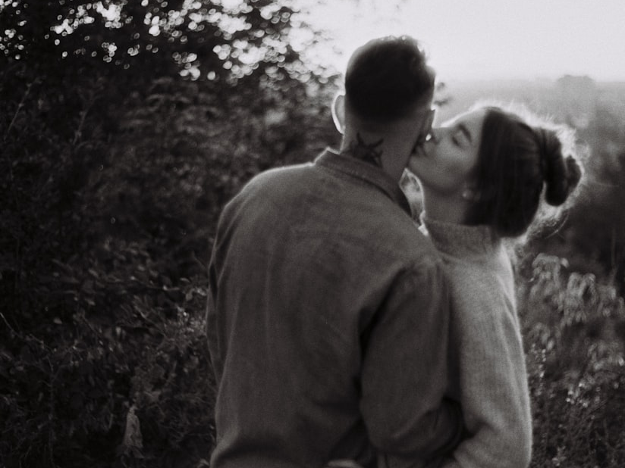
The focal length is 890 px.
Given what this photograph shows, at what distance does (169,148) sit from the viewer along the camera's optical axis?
17.7 ft

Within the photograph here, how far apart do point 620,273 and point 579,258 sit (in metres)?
1.03

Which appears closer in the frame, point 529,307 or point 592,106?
point 529,307

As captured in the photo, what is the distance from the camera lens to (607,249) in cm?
2172

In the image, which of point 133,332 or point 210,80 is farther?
point 210,80

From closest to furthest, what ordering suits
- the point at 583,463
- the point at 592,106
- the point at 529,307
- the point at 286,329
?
the point at 286,329 → the point at 583,463 → the point at 529,307 → the point at 592,106

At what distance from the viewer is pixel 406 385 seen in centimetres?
165

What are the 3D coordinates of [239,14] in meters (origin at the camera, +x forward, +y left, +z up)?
(5.92, 0.49, 1.47)

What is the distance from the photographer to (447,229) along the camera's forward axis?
203cm

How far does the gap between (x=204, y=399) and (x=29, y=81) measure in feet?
6.85

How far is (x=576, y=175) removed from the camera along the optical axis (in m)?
2.15

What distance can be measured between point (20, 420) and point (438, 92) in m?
3.79

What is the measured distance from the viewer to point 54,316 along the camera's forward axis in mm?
4711

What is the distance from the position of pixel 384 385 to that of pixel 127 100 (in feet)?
13.7

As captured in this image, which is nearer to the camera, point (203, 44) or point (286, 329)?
point (286, 329)

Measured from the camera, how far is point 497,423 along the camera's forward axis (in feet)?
5.74

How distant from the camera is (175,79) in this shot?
579 cm

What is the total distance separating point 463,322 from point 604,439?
306cm

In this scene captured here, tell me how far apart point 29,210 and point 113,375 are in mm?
968

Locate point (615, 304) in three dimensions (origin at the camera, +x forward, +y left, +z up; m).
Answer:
(6.04, -2.07, -0.48)

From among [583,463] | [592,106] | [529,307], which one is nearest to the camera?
[583,463]

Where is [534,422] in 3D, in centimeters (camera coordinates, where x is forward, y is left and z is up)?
(433, -108, -93)

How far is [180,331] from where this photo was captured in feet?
14.4
